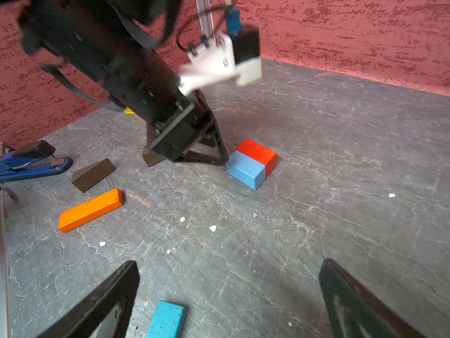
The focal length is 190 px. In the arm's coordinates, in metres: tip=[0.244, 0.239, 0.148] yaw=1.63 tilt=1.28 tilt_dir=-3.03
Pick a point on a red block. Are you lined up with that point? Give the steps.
Red block: pixel (254, 150)
Spot straight below the gripper: (249, 325)
Gap right in the image ≈ 0.027 m
Gap up in the image ≈ 0.199 m
Image right, in the arm's axes = (cos(yaw), sin(yaw)) = (cos(1.63), sin(1.63)) = (-0.059, 0.998)
Image up, in the arm's axes = (-sin(yaw), cos(yaw)) = (-0.998, -0.059)
Move = gap right × image right + gap up × image up = 0.027 × (-0.059, 0.998) + 0.199 × (-0.998, -0.059) = (-0.200, 0.015) m
New position = tip + move = (0.244, 0.239) + (-0.200, 0.015) = (0.044, 0.254) m
Length of the move = √((-0.200)² + 0.015²) = 0.201 m
Lined up (within 0.02 m)? 0.201 ≥ 0.02, so no
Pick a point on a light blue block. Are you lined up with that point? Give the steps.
Light blue block: pixel (243, 167)
Spot straight below the gripper: (249, 325)
Gap right in the image ≈ 0.007 m, after correcting for the viewing angle (in raw pixels, the point is left of the landing spot)
Gap up in the image ≈ 0.169 m
Image right, in the arm's axes = (cos(yaw), sin(yaw)) = (cos(1.63), sin(1.63)) = (-0.059, 0.998)
Image up, in the arm's axes = (-sin(yaw), cos(yaw)) = (-0.998, -0.059)
Move = gap right × image right + gap up × image up = 0.007 × (-0.059, 0.998) + 0.169 × (-0.998, -0.059) = (-0.169, -0.003) m
New position = tip + move = (0.244, 0.239) + (-0.169, -0.003) = (0.075, 0.236) m
Length of the move = √((-0.169)² + (-0.003)²) = 0.169 m
Lined up (within 0.02 m)? 0.169 ≥ 0.02, so no
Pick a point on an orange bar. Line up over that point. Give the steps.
Orange bar: pixel (81, 214)
Spot straight below the gripper: (249, 325)
Gap right in the image ≈ -0.244 m
Gap up in the image ≈ 0.125 m
Image right, in the arm's axes = (cos(yaw), sin(yaw)) = (cos(1.63), sin(1.63)) = (-0.059, 0.998)
Image up, in the arm's axes = (-sin(yaw), cos(yaw)) = (-0.998, -0.059)
Move = gap right × image right + gap up × image up = -0.244 × (-0.059, 0.998) + 0.125 × (-0.998, -0.059) = (-0.110, -0.251) m
New position = tip + move = (0.244, 0.239) + (-0.110, -0.251) = (0.134, -0.012) m
Length of the move = √((-0.110)² + (-0.251)²) = 0.274 m
Lined up before moving (within 0.02 m)? 0.274 ≥ 0.02, so no
